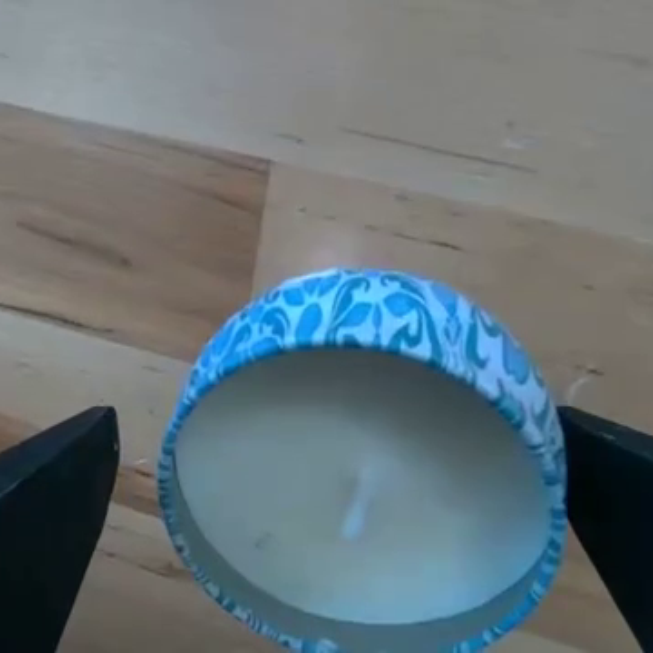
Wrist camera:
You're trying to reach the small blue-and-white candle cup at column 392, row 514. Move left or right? Easy: right.
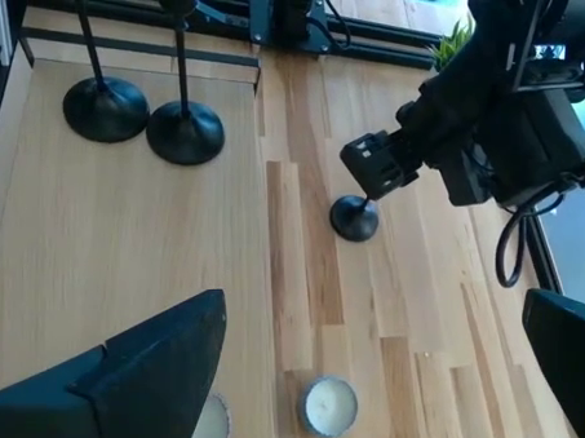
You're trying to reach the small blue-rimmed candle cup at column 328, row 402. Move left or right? Easy: left.
